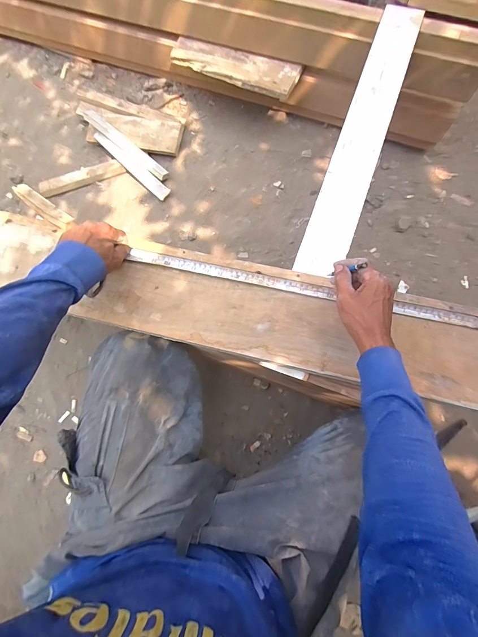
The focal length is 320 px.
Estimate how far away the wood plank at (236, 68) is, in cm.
89.5
